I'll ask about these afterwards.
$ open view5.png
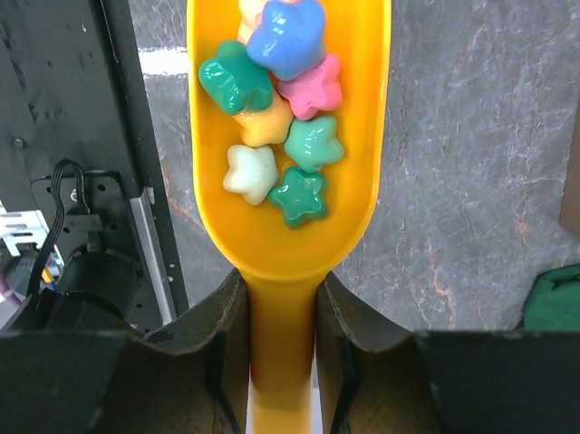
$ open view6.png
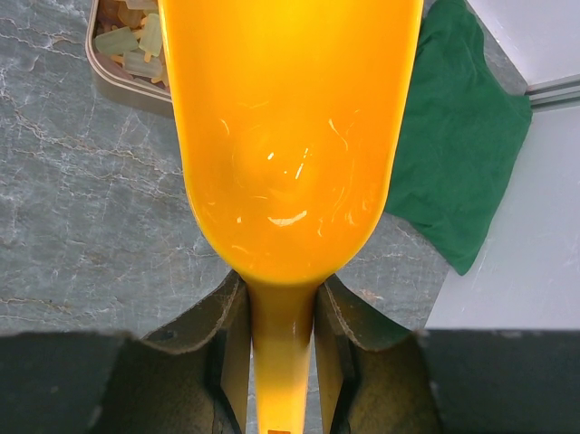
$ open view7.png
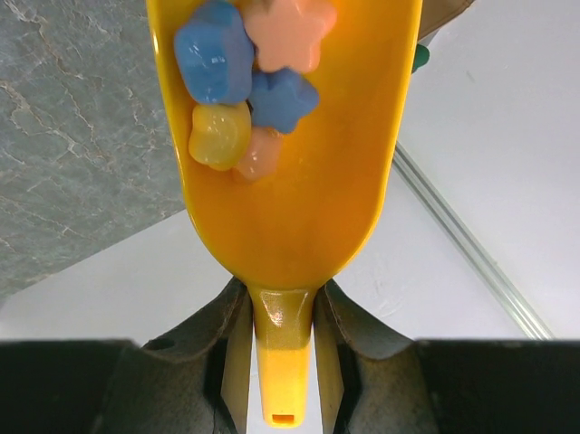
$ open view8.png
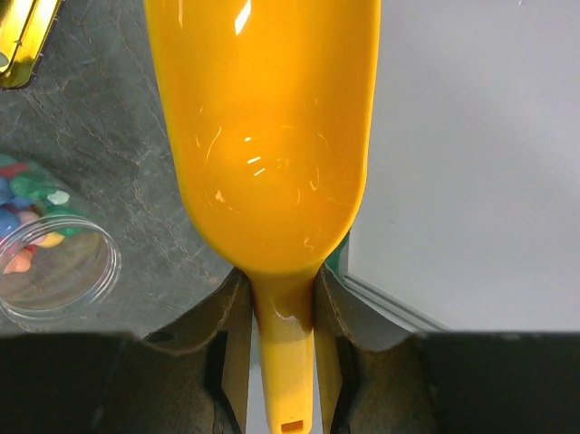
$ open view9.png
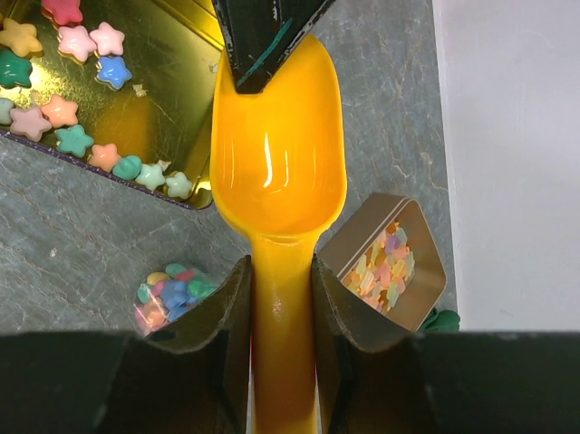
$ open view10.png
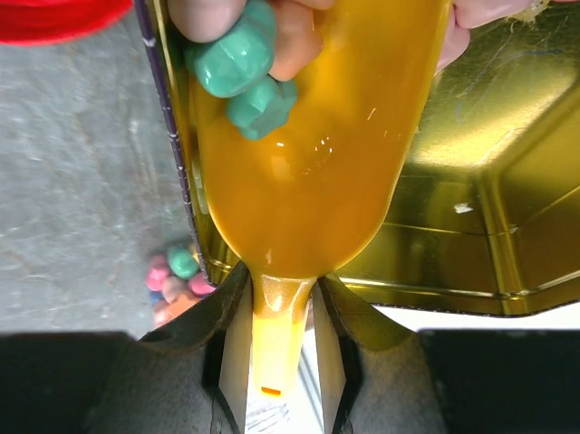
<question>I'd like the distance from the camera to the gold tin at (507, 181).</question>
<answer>19cm</answer>
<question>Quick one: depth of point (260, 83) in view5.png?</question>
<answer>10cm</answer>
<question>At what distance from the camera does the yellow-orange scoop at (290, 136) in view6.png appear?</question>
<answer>9cm</answer>
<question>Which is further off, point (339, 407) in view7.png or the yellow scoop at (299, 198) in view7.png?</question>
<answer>the yellow scoop at (299, 198) in view7.png</answer>
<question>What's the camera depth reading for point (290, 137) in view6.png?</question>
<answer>9cm</answer>
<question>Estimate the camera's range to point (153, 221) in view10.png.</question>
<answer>20cm</answer>
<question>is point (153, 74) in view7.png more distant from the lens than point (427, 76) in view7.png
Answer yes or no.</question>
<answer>no</answer>
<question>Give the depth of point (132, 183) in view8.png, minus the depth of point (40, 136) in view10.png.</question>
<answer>22cm</answer>
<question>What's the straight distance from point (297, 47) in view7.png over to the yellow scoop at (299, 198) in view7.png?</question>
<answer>4cm</answer>
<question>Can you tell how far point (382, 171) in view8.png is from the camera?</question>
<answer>64cm</answer>
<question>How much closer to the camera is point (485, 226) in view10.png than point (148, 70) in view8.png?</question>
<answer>11cm</answer>
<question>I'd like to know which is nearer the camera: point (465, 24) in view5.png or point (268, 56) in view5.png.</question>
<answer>point (268, 56) in view5.png</answer>
